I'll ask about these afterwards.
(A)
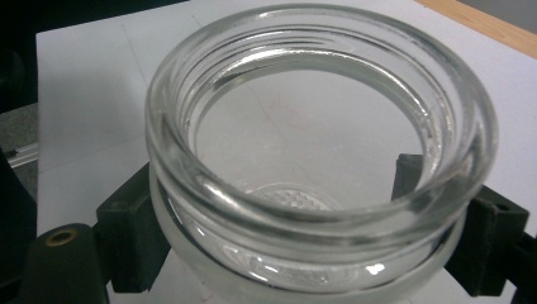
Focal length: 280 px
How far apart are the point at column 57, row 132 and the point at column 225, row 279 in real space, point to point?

~275mm

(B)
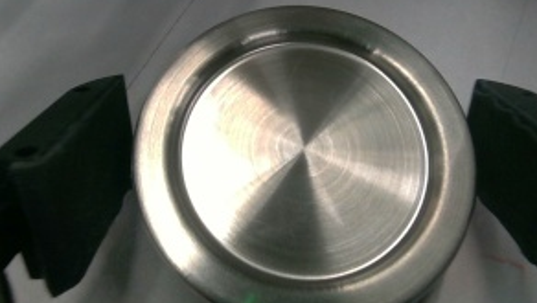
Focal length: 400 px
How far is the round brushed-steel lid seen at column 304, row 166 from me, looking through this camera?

~83mm

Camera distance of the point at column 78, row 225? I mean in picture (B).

~73mm

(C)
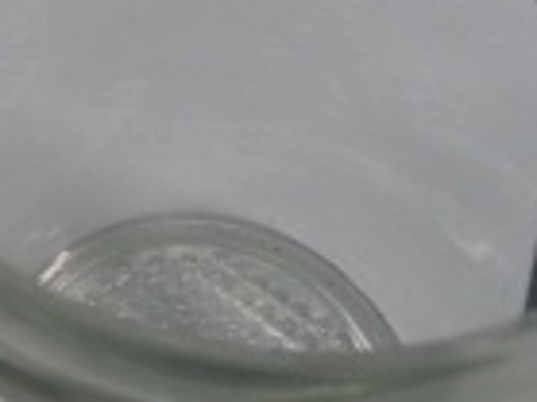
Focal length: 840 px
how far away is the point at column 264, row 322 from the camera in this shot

~143mm

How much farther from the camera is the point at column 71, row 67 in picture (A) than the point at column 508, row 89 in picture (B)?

235mm

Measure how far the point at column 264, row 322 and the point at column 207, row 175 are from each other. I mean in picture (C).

~37mm

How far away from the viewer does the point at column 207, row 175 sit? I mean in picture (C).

~168mm

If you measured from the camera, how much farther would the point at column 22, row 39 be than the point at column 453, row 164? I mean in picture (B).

~31mm

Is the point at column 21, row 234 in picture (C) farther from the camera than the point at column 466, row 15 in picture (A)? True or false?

false

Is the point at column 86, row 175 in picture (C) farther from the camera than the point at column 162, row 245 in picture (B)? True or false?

true

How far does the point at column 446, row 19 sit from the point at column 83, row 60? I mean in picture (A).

~477mm

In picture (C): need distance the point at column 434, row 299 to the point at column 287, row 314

~26mm

